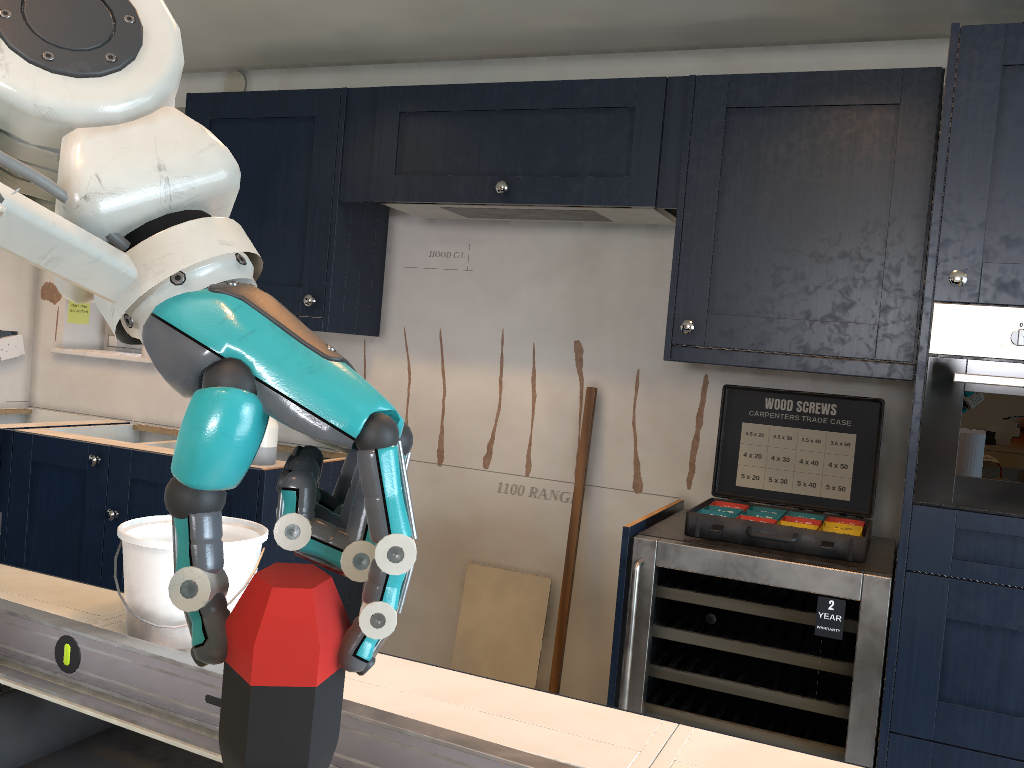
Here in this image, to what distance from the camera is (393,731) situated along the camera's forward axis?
0.842m

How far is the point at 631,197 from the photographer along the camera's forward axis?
2600mm

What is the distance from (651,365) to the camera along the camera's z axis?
9.530 ft

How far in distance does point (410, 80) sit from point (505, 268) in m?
0.751

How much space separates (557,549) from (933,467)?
129.2cm

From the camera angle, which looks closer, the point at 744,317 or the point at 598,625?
the point at 744,317

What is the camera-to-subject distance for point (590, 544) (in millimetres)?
2981

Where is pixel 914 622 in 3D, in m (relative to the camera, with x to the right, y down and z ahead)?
(0.879, 0.521, 2.061)

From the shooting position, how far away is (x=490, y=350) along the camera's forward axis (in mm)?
3117

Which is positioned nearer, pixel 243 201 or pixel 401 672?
pixel 401 672

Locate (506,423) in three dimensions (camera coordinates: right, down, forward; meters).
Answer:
(-0.018, 0.129, 3.094)

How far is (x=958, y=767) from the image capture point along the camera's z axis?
6.651ft

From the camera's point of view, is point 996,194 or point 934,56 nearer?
point 996,194

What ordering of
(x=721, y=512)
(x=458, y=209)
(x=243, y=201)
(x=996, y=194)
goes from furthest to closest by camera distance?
(x=243, y=201) → (x=458, y=209) → (x=721, y=512) → (x=996, y=194)

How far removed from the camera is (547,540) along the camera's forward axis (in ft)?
9.965

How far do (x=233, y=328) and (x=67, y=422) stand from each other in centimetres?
363.9

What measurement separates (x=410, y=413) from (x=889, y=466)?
153.0 centimetres

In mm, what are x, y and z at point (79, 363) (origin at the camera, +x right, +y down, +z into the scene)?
(-1756, -83, 3831)

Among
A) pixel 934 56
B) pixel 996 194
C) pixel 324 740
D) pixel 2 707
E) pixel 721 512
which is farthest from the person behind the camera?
pixel 934 56

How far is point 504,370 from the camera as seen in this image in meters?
3.097

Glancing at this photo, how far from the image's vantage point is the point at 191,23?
9.892 feet

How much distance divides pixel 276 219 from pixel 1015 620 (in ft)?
7.755

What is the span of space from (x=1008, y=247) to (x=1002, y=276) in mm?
63
